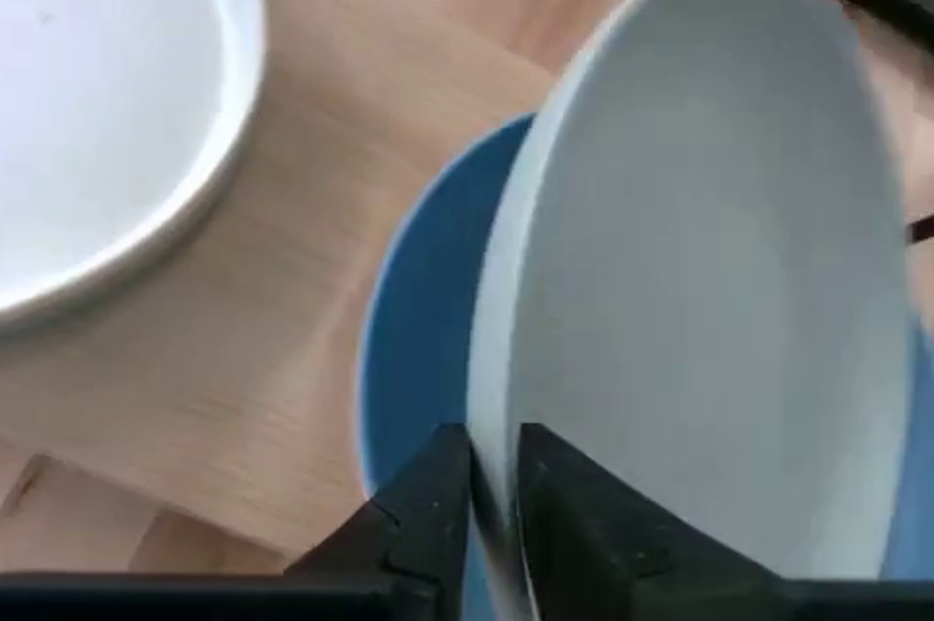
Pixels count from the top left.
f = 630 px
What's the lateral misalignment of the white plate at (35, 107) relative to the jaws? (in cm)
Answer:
Left 12.4 centimeters.
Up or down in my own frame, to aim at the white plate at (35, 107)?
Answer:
Up.
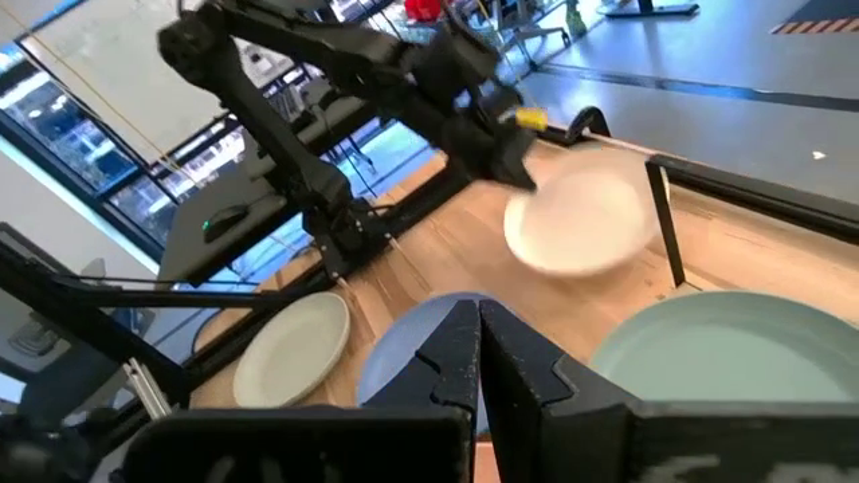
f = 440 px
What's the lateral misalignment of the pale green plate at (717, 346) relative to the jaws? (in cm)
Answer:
Right 19.7 centimeters.
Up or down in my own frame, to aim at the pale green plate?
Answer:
Down.
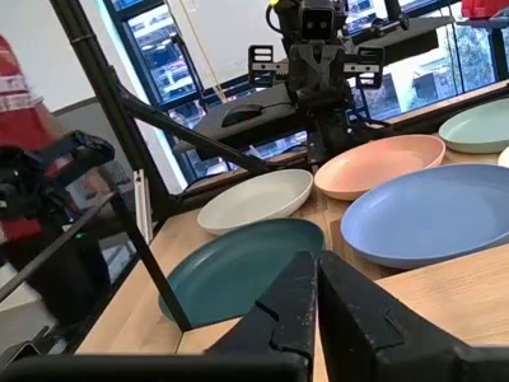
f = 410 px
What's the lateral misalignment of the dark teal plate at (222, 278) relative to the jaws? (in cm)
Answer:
Left 7.8 centimeters.
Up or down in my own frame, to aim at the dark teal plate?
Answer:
Down.
